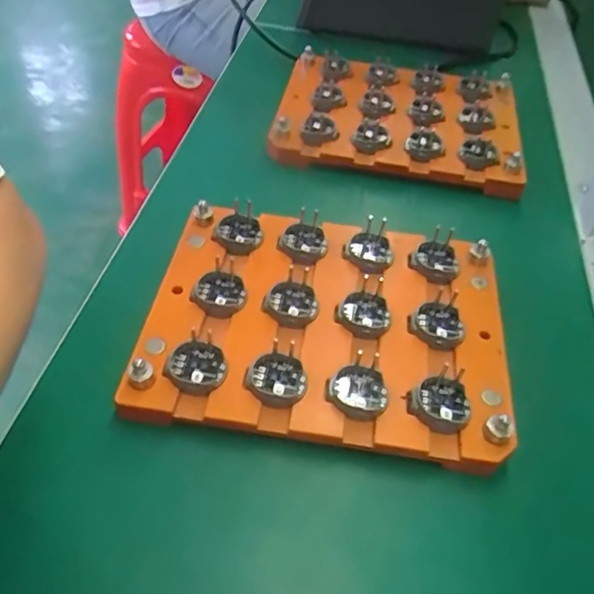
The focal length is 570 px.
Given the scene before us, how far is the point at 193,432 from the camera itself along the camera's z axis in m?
0.278

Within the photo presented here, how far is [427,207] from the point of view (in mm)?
432

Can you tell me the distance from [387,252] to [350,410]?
4.42 inches

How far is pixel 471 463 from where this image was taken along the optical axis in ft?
0.857

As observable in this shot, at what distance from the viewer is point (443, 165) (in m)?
0.422

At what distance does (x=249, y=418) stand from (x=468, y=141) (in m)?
0.292

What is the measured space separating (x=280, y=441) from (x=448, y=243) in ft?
0.526

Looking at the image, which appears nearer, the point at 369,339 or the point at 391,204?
the point at 369,339

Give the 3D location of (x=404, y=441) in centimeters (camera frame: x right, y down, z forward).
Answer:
(5.0, 6.7, 26.1)

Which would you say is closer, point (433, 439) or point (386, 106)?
point (433, 439)

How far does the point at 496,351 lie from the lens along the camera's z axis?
0.992 feet

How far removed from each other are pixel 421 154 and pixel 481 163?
44 mm

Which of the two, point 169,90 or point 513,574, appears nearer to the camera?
point 513,574

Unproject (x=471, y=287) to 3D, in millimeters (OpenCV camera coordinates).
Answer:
(104, -6, 336)

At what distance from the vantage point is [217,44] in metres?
0.918

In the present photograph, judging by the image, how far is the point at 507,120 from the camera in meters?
0.474

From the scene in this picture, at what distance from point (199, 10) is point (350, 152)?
0.672 m

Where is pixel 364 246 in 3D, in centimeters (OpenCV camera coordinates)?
(4.1, -3.1, 34.7)

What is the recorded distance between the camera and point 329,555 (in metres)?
0.244

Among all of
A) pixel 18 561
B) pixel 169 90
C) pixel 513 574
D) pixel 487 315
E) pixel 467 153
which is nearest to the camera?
pixel 18 561

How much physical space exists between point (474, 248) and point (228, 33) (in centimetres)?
69.8

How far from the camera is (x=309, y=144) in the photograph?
1.396 ft

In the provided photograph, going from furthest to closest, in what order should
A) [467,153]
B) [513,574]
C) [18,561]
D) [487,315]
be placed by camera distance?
[467,153]
[487,315]
[513,574]
[18,561]
